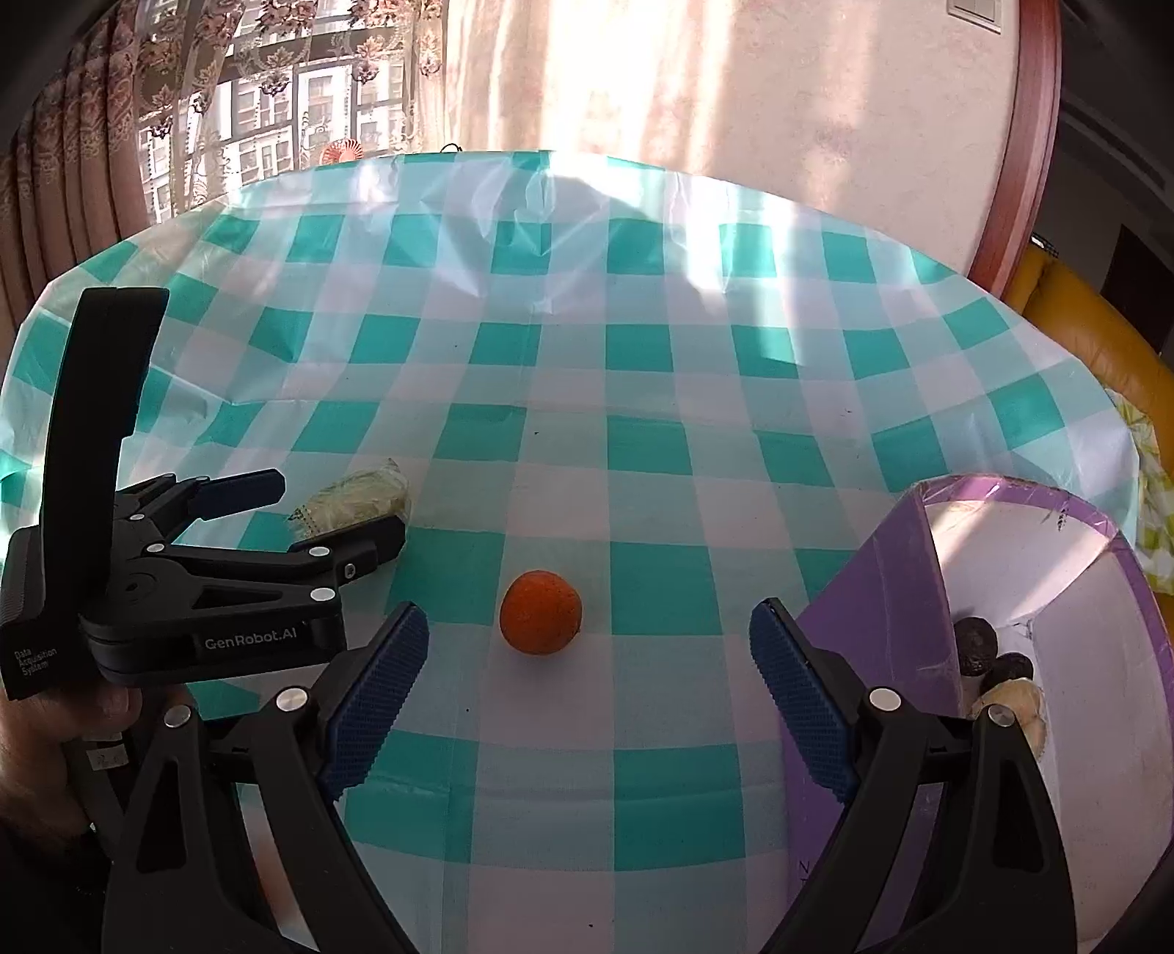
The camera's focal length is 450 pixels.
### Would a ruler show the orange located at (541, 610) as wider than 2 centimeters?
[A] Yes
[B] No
A

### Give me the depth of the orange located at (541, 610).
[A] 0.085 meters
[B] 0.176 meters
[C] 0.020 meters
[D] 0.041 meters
B

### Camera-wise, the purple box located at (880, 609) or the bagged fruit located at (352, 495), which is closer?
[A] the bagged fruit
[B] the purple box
B

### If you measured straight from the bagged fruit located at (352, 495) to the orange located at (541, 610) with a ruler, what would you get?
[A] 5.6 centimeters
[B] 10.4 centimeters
B

